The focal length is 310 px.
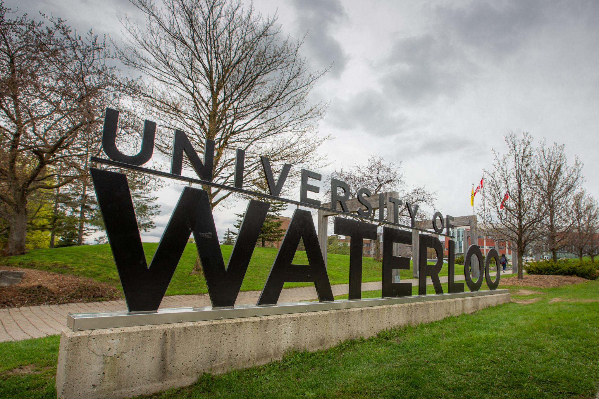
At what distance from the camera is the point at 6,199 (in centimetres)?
1181

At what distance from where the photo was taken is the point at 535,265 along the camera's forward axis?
55.7ft

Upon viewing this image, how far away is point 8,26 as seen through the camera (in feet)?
31.1

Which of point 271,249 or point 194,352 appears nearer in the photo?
point 194,352

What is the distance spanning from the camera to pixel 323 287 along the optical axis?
191 inches

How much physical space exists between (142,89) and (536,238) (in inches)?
739

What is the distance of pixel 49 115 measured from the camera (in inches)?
402

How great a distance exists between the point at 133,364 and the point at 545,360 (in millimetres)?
4911

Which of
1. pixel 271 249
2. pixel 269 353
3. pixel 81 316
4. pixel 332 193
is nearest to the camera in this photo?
pixel 81 316

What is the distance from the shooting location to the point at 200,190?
3672 mm

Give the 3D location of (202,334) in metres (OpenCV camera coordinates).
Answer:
(-1.05, 1.47, 3.35)

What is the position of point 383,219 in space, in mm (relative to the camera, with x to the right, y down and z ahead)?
(1679, 410, 6195)

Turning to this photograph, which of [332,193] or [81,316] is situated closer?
[81,316]

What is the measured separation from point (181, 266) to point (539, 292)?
14.1 m

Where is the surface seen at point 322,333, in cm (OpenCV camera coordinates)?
(34, 196, 453)

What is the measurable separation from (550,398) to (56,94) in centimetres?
1382

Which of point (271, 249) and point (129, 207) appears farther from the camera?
point (271, 249)

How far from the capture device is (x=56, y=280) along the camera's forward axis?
8.88 m

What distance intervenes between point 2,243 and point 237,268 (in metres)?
20.1

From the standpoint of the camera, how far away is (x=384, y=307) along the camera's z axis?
18.4 feet

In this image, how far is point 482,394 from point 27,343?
19.1ft

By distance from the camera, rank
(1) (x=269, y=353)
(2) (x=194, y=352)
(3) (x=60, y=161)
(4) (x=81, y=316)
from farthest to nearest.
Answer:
(3) (x=60, y=161)
(1) (x=269, y=353)
(2) (x=194, y=352)
(4) (x=81, y=316)

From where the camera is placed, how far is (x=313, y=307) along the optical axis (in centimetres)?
455
